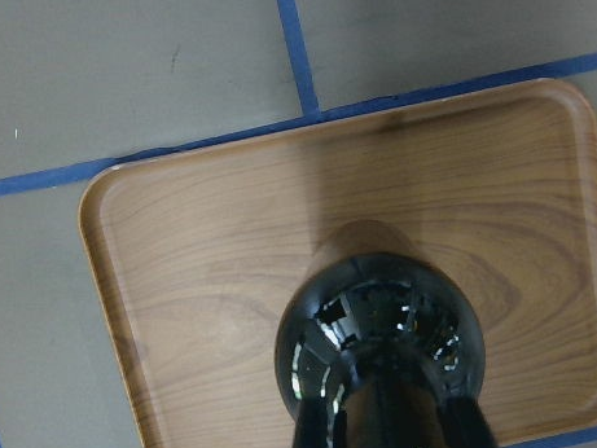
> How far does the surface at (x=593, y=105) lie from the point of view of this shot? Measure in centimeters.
35.1 cm
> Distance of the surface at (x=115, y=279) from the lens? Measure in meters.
0.374 m
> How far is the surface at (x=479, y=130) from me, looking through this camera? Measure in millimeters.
354 mm
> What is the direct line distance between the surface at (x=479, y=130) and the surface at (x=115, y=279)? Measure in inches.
9.4 in
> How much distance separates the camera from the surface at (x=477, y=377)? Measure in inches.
7.8 in
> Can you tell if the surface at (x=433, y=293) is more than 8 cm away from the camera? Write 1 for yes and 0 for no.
1
